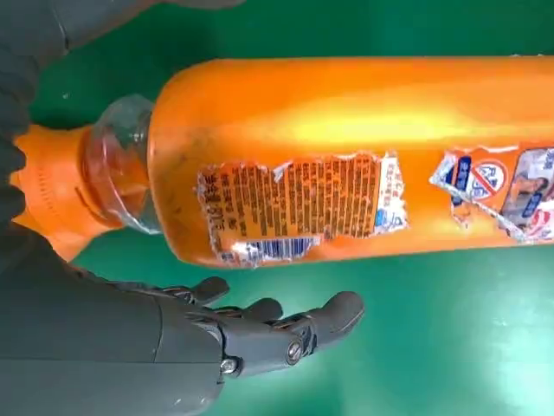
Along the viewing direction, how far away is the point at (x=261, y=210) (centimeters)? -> 13.6 cm
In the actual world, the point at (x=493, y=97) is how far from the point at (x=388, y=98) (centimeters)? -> 3.6 cm
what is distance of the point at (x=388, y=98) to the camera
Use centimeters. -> 12.7 cm
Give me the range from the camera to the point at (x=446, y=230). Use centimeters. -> 14.4 cm
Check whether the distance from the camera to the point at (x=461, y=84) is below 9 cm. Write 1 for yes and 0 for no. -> 0
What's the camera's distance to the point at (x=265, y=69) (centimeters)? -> 13.2 cm
